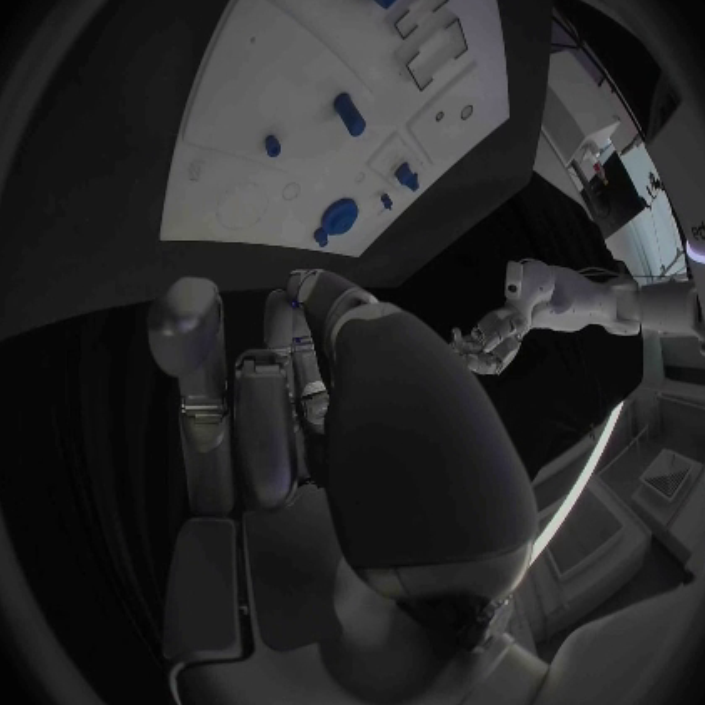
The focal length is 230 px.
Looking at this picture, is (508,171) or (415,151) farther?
(508,171)

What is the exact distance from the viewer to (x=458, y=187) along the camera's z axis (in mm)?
408

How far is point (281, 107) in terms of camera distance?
13.8 centimetres

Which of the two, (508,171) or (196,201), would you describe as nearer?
(196,201)

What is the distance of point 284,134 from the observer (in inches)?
6.37

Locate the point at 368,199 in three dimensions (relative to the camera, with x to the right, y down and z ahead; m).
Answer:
(0.024, -0.192, 0.322)

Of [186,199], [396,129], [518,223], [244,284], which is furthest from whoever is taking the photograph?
[518,223]

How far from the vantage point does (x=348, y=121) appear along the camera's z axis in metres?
0.15

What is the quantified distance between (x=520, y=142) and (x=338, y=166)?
425 mm

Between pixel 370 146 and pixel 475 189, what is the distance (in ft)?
1.20

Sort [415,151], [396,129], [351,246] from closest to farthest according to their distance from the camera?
[396,129], [415,151], [351,246]

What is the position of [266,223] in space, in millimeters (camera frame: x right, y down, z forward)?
(-113, -136, 265)

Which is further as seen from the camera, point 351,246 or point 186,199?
point 351,246

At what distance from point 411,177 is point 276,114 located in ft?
0.72

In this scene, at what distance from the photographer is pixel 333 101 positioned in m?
0.15

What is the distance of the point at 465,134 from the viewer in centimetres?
25.9

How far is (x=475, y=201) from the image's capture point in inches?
19.55

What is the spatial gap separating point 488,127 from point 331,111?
0.941 ft

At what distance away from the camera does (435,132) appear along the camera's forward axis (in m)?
0.24

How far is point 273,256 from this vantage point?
1.100ft

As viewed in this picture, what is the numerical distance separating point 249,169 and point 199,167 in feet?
0.17

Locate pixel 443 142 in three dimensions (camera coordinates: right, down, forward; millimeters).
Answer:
(135, -251, 264)

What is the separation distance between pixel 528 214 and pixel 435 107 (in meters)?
1.23
